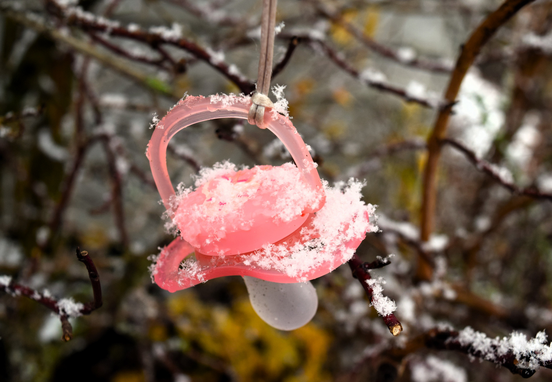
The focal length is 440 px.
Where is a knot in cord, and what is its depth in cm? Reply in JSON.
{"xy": [259, 109], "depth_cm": 8.2}
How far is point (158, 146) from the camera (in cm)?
9.1
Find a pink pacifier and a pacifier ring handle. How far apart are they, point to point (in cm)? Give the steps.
Pink pacifier: pixel (256, 218), depth ≈ 8.4 cm
Pacifier ring handle: pixel (217, 111), depth ≈ 8.7 cm
Difference across the image ≈ 2.3 cm
Depth difference = 8.7 - 8.4 = 0.3 cm
Total distance = √(difference across the image² + depth difference²) = √(2.3² + 0.3²) = 2.3 cm
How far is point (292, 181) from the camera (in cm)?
8.7
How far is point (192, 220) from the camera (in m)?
0.086
